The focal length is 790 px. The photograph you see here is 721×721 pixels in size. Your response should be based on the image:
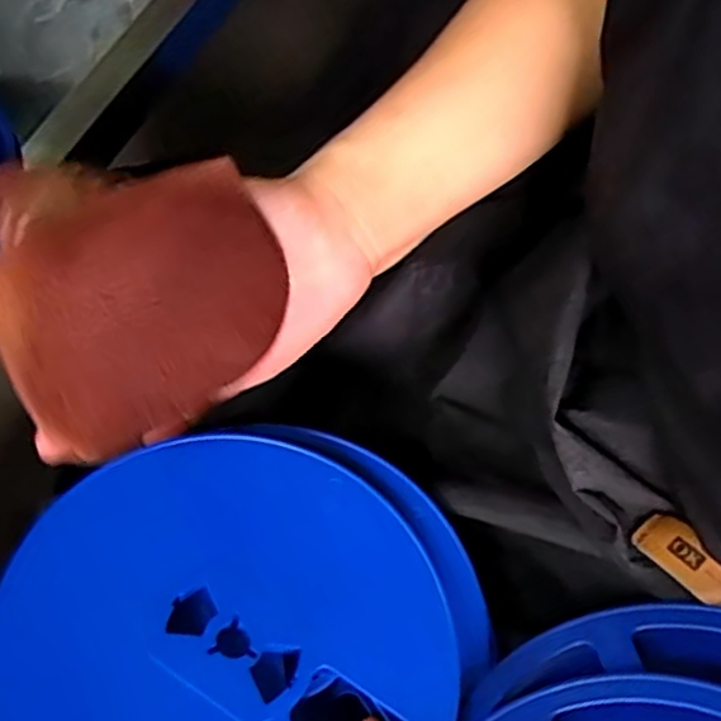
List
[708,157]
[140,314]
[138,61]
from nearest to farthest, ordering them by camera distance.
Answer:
1. [708,157]
2. [140,314]
3. [138,61]

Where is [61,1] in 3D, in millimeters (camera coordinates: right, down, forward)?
(-185, -221, 486)

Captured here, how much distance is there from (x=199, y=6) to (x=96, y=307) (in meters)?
0.304

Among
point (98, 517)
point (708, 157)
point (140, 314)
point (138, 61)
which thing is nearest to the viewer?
point (708, 157)

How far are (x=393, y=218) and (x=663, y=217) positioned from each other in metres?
0.122

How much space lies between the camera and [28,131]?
17.12 inches

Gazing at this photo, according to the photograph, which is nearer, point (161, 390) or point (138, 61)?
point (161, 390)

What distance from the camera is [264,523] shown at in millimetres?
331

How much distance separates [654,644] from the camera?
0.317 metres

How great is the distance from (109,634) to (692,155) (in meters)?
0.259

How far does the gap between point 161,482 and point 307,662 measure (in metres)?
0.094

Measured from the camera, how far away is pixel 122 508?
0.318 metres

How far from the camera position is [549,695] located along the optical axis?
0.987ft

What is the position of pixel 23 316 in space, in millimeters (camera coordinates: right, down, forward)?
(-110, -14, 252)

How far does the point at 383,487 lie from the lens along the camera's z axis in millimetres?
361

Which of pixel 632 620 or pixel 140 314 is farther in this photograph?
pixel 632 620

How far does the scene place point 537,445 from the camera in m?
0.388

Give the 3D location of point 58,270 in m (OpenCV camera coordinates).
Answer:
(-0.098, -0.029, 0.253)

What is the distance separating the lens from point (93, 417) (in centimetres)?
28.4

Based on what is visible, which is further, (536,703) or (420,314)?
(420,314)

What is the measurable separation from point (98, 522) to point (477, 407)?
0.215 m

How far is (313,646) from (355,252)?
0.552 feet

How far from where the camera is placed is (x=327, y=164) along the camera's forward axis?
0.352m
